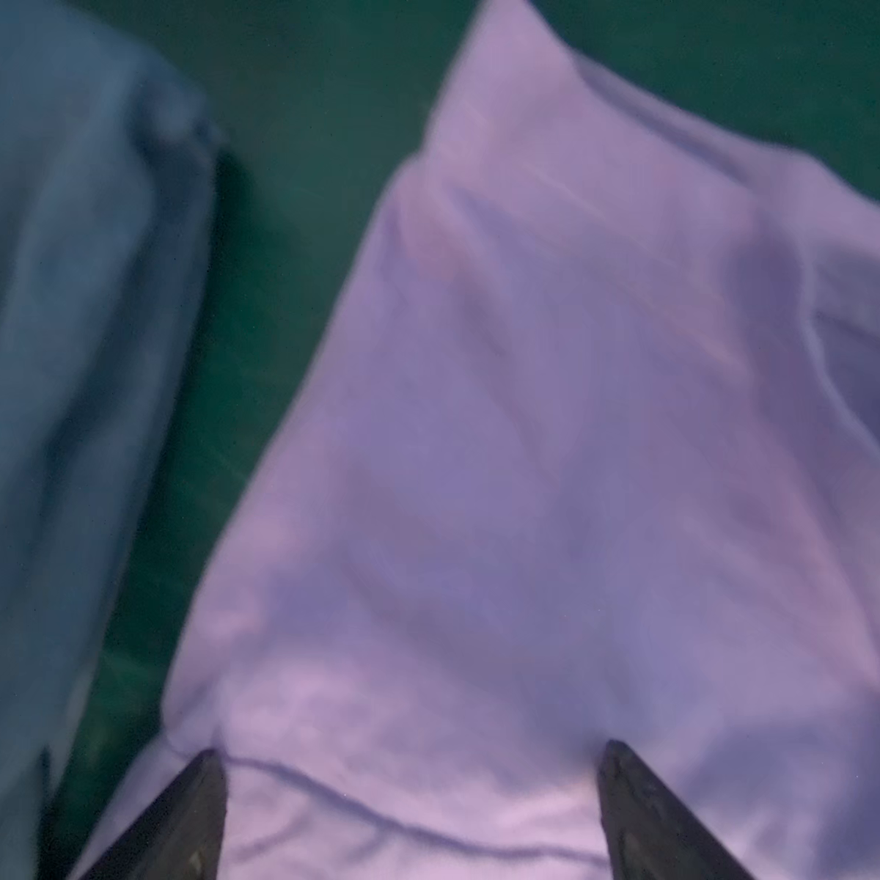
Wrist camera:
how far do I still have to push forward to be even with the lavender cloth seen at (689, 481)
0.9 inches
Relative to the gripper's current aim, how far over and up or down is the lavender cloth seen at (689, 481)?
2.2 inches to the right and 1.5 inches up
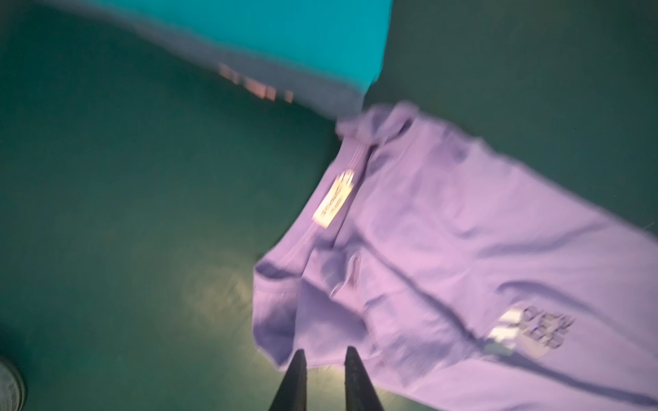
how far do I still have to push forward to be even with the lavender t-shirt seen at (485, 286)
4.0 inches
Relative to the gripper's current aim, how far over and up or down is the white label seen at (334, 199)?
0.4 inches to the right and 0.2 inches up
